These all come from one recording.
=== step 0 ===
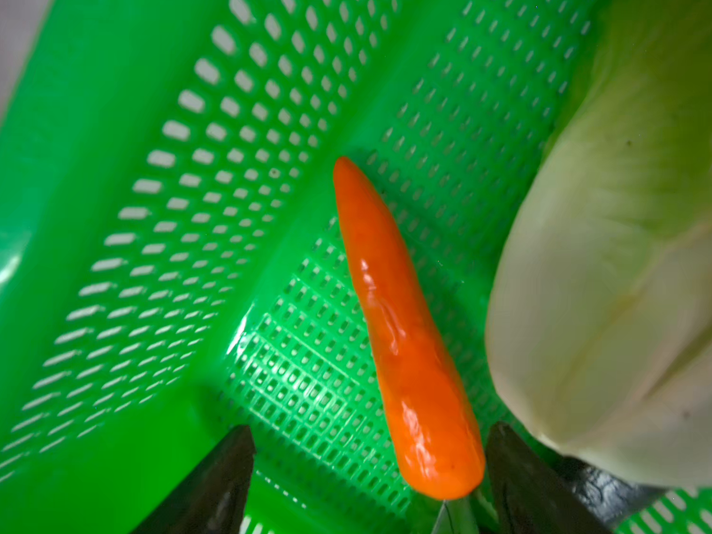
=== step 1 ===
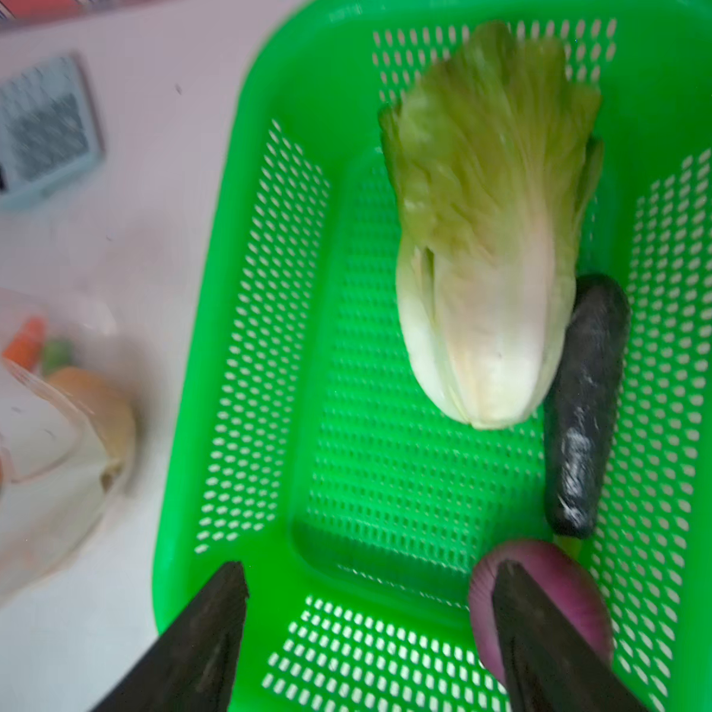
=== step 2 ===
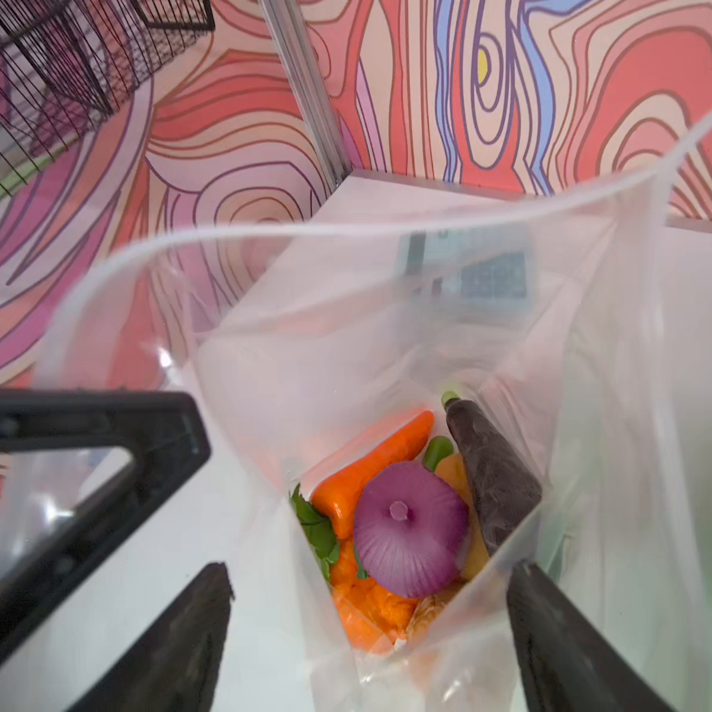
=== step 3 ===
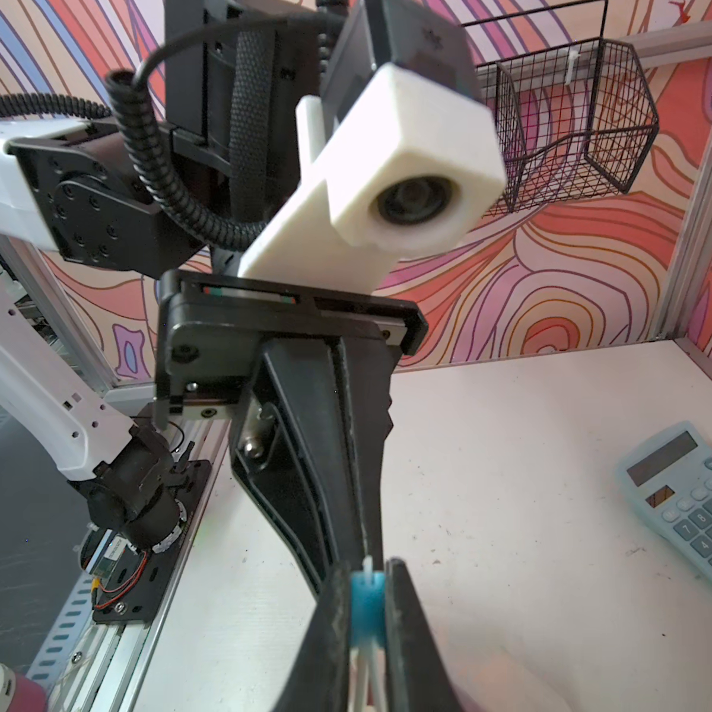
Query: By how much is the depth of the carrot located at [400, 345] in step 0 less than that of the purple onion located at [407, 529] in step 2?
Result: 101 mm.
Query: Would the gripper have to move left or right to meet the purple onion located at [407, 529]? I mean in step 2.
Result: Right.
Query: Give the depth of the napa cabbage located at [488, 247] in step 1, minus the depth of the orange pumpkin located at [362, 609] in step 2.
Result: -78 mm.
